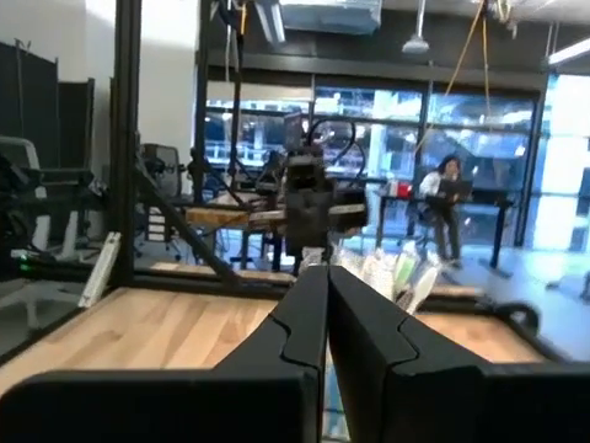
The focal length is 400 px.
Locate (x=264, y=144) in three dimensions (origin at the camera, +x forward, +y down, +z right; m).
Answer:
(4.277, -0.820, -0.320)

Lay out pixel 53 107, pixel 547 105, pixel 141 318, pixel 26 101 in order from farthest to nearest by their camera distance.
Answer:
pixel 547 105, pixel 53 107, pixel 26 101, pixel 141 318

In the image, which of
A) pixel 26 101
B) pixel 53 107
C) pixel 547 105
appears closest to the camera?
pixel 26 101

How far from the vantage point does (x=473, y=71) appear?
409.7 centimetres

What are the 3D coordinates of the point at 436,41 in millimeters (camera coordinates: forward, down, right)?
(4074, -1846, 1456)

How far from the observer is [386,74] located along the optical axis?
416.0 cm

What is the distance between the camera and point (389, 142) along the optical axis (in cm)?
429.4

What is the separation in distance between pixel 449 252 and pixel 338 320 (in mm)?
4156

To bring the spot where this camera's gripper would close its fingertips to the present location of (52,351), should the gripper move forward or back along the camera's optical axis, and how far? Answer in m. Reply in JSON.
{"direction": "forward", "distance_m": 0.408}

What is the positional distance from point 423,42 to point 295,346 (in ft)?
14.916

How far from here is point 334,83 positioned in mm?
4233

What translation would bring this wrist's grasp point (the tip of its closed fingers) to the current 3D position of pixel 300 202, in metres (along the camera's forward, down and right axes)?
(0.455, -0.045, -0.003)

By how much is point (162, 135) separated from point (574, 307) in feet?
12.412

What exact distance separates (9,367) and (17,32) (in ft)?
11.134

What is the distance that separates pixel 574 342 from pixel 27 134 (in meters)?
3.890

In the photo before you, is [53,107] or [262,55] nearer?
[53,107]

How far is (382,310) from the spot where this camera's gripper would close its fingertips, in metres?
0.032

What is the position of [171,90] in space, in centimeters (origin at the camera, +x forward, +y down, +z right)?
(373.8, -122.6, -115.6)

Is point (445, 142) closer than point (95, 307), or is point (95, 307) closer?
point (95, 307)

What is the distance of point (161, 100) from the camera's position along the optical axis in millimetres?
3753

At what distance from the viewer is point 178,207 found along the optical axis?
1867 mm

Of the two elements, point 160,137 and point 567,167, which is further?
point 567,167

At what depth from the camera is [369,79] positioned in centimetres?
419.8

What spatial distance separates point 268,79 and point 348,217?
12.983 ft

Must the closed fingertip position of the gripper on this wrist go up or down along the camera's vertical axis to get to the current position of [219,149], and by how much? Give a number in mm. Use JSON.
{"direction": "up", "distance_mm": 696}

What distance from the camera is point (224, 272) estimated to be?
0.771 meters

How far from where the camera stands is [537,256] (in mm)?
4329
